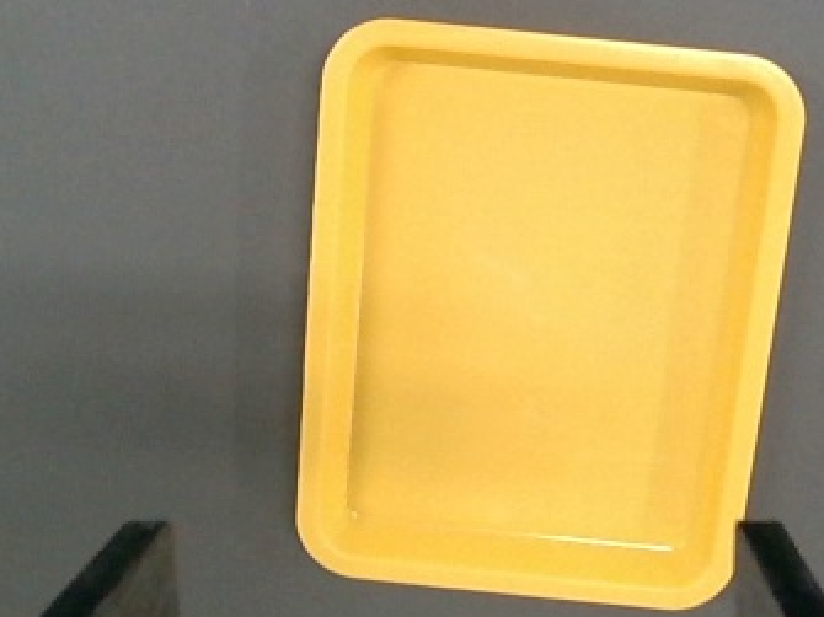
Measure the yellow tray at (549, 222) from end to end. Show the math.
Physical size ≈ 33.1 cm
Edge pixels: (512, 593), (569, 38)
Size in the image = √((569 - 512)² + (593 - 38)²) = 558 px
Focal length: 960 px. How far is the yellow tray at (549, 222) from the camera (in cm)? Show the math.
Distance = focal length · physical size / size in the image = 960 · 33.1 / 558 = 56.9 cm
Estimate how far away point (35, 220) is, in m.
0.572
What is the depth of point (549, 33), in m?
0.539
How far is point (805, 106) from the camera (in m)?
0.541
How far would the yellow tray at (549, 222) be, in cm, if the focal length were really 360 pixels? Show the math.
Distance = focal length · physical size / size in the image = 360 · 33.1 / 558 = 21.4 cm
